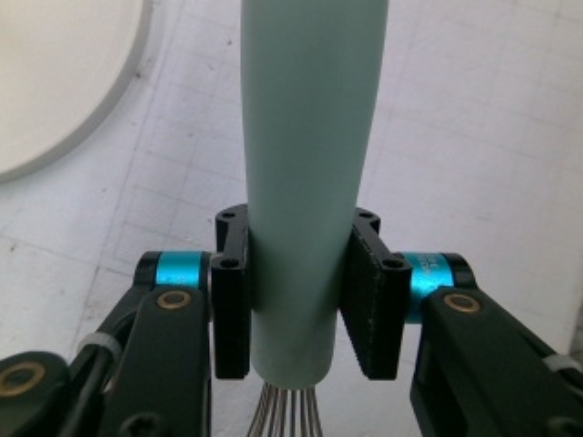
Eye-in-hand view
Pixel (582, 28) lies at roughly 9.1 in from the camera.
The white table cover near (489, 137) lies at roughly 8.7 in from the camera.
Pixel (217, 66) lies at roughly 8.3 in from the camera.
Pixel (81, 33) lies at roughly 7.6 in from the camera.
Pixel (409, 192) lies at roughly 8.5 in from the camera.
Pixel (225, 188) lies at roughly 8.1 in from the camera.
